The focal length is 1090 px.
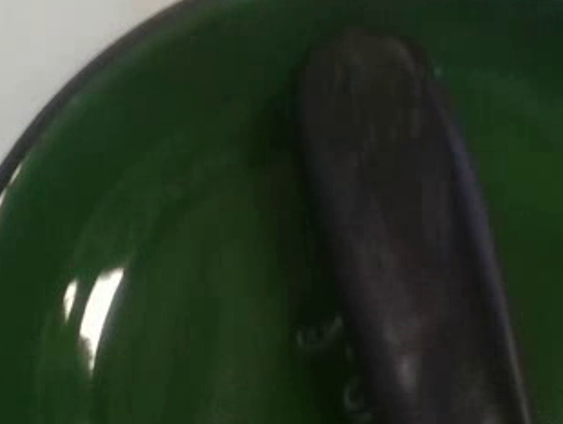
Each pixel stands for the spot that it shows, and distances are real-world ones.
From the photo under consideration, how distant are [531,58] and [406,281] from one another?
8.3 cm

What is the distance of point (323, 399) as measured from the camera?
0.270 meters

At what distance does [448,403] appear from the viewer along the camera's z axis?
0.236m

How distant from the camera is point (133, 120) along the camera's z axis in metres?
0.285

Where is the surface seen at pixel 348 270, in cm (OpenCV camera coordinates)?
(1.5, 1.4, 25.2)

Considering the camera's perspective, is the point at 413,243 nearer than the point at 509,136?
Yes

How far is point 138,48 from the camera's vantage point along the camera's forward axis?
0.284 metres

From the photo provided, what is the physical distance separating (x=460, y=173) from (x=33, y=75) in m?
0.127

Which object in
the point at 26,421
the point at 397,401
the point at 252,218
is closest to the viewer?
the point at 397,401

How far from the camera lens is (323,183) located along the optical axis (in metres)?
0.261

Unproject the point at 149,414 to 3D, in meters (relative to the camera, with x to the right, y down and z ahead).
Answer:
(-0.033, 0.050, 0.268)

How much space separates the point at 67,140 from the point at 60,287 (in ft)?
0.122

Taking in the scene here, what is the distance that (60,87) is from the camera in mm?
310

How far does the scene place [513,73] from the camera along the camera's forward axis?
0.296 m

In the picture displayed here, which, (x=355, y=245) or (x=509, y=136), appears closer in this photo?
(x=355, y=245)

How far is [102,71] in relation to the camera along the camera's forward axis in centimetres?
28.1

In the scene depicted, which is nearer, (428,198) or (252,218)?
(428,198)

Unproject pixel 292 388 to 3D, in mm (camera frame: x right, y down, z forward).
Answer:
(3, 44, 271)

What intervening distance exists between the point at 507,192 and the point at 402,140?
1.70 inches

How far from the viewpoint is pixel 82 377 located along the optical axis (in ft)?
0.887

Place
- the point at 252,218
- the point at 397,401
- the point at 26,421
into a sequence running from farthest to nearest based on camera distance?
the point at 252,218 → the point at 26,421 → the point at 397,401
